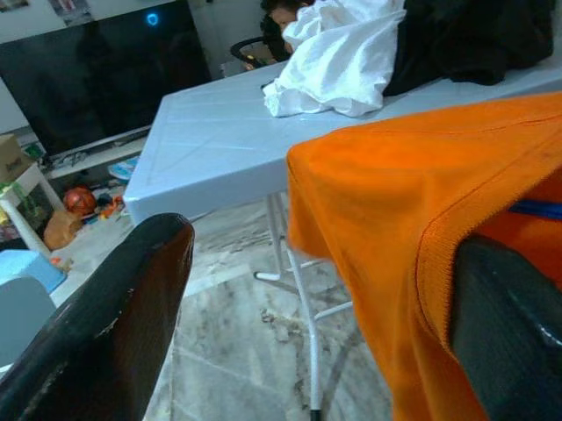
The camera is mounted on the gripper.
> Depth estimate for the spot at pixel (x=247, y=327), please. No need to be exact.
117 centimeters
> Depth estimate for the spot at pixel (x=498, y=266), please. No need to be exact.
7 centimeters
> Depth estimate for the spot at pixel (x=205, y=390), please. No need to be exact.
101 centimeters
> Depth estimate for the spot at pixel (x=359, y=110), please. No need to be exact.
48 centimeters
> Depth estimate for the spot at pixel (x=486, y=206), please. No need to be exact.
8 centimeters
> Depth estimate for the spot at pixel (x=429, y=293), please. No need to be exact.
8 centimeters
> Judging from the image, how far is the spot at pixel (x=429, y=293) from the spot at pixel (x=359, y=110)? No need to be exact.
43 centimeters
